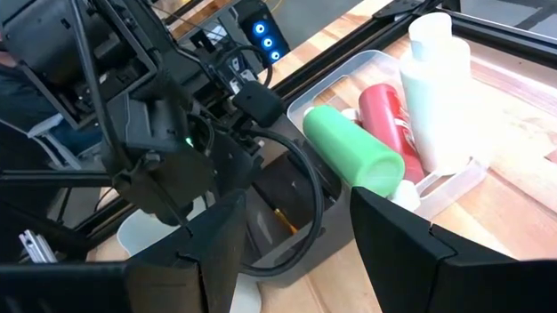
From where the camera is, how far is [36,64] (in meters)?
0.178

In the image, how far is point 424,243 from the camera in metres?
0.066

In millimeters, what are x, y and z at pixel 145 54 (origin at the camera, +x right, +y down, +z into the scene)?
(-89, -68, 191)

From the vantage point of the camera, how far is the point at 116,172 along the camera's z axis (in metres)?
0.168

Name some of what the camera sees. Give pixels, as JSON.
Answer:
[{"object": "clear tray", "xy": [456, 178]}]

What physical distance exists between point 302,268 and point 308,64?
0.366m

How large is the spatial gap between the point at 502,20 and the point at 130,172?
6.527ft

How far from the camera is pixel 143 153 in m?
0.170

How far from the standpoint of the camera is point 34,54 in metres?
0.176

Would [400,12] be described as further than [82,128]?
Yes

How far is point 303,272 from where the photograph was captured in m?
0.310

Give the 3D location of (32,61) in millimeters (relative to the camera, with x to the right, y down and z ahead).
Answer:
(-154, -59, 177)

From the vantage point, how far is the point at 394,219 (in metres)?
0.080

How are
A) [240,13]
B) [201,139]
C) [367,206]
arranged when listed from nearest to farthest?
[367,206]
[201,139]
[240,13]

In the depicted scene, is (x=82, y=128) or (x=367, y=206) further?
(x=82, y=128)

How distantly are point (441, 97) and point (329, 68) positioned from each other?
303mm

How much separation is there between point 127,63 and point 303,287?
0.266m

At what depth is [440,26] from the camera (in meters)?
0.199
